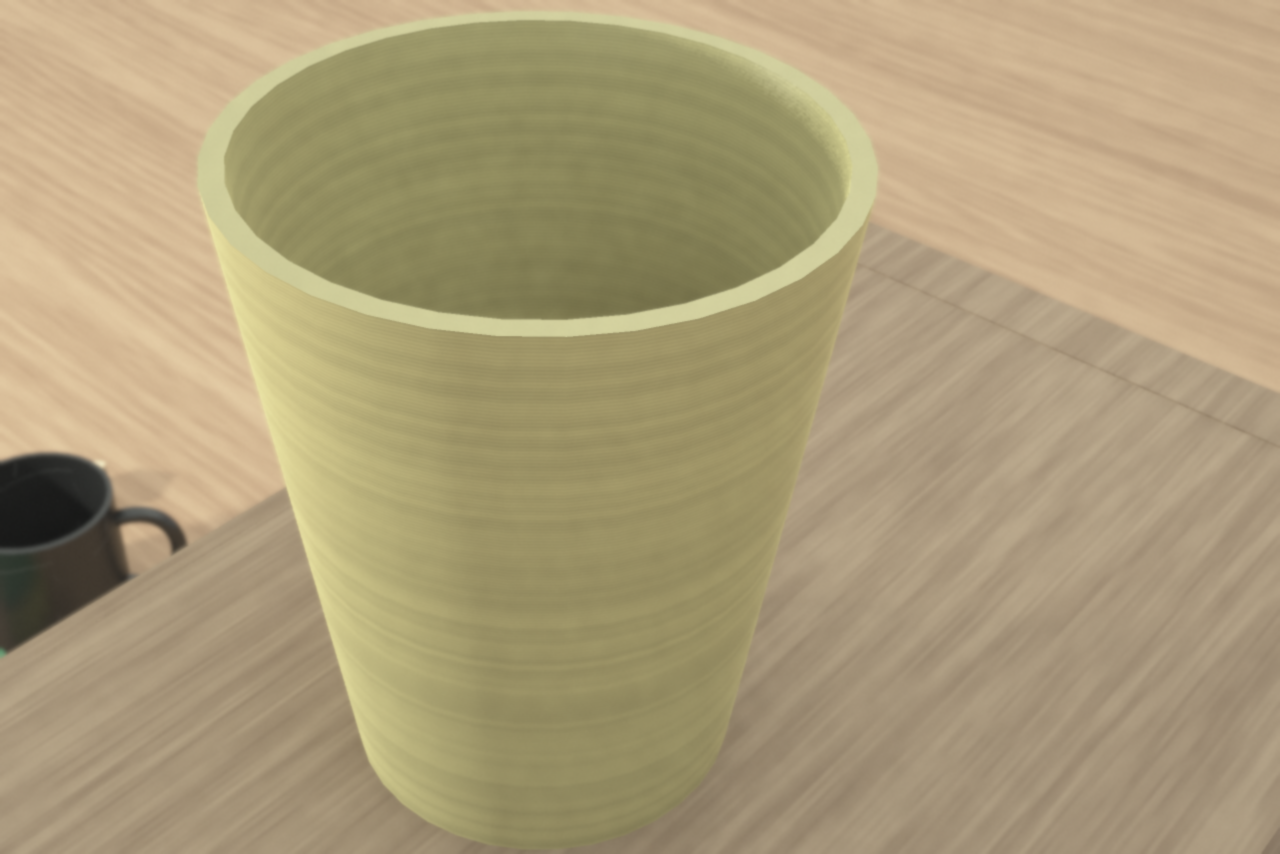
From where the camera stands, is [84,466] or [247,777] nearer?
[247,777]

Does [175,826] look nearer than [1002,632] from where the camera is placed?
Yes

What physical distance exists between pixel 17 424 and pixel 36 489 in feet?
0.56

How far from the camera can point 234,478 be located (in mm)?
1113

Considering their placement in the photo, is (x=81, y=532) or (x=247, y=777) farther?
(x=81, y=532)

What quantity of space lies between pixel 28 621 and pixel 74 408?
0.26 meters

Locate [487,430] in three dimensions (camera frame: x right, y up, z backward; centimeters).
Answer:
(-1.6, 0.0, -17.6)

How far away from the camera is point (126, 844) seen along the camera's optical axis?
0.759 feet

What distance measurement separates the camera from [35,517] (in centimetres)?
101.2

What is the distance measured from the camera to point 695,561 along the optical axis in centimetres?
19.9

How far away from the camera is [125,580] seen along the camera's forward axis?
38.90 inches

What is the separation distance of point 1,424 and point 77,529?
0.569 ft

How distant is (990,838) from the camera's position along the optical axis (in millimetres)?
237

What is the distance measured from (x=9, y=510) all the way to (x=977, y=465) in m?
0.82

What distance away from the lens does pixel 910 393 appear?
32.1 centimetres

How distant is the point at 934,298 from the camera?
0.35 m

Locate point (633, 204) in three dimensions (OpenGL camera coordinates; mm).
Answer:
(-1, 31, -238)

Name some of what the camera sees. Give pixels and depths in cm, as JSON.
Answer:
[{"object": "cup", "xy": [539, 460], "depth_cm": 17.9}]
